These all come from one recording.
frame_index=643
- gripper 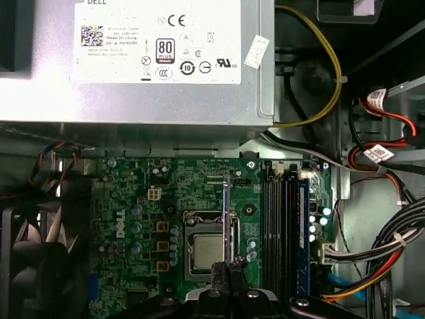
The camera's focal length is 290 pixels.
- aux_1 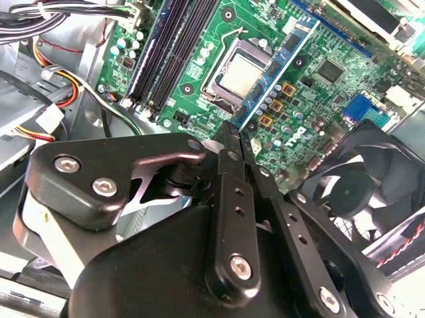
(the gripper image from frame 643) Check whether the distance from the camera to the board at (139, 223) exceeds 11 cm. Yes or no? Yes
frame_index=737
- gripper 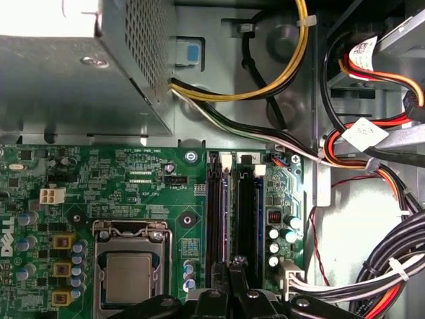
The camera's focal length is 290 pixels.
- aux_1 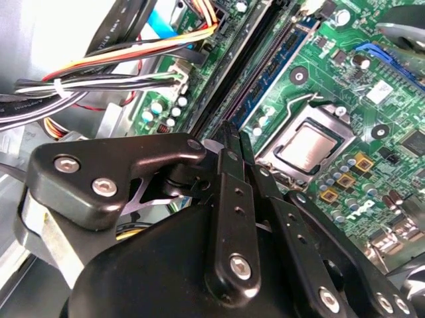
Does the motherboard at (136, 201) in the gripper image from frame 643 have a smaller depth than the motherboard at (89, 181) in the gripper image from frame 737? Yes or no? No
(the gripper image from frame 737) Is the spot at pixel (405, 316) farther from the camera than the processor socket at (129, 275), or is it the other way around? spot at pixel (405, 316)
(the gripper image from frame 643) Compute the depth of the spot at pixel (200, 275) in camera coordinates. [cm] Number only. 26.4
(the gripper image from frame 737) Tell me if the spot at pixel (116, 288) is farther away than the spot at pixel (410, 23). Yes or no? Yes
